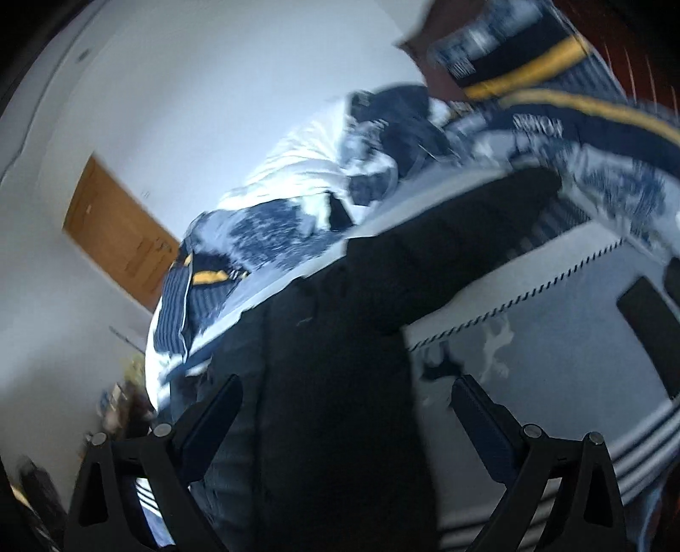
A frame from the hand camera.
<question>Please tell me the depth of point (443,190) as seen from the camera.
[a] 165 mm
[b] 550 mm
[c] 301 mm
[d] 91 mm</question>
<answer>b</answer>
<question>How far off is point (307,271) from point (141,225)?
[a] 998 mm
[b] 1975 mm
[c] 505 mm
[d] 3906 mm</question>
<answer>b</answer>
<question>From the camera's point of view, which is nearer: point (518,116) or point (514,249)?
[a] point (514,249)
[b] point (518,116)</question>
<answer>a</answer>
